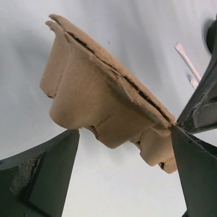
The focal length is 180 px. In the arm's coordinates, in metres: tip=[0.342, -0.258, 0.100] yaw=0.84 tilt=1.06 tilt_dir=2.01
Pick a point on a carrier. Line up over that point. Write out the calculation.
Carrier: at (102, 104)
Where the gripper would land: (123, 130)
Offset right in the image: about -0.028 m
Offset up in the image: about 0.021 m
Image right, in the arm's axes = (cos(yaw), sin(yaw)) = (cos(0.84), sin(0.84)) = (0.667, 0.745)
Image up, in the arm's axes = (-sin(yaw), cos(yaw)) = (-0.745, 0.667)
Move = offset right * image right + offset up * image up = -0.028 * (0.667, 0.745) + 0.021 * (-0.745, 0.667) = (-0.034, -0.007) m
New position = tip + move = (0.342, -0.258) + (-0.034, -0.007) = (0.308, -0.265) m
Length of the move = sqrt((-0.034)^2 + (-0.007)^2) = 0.035 m
Lined up before moving (within 0.02 m)? 0.035 >= 0.02, so no
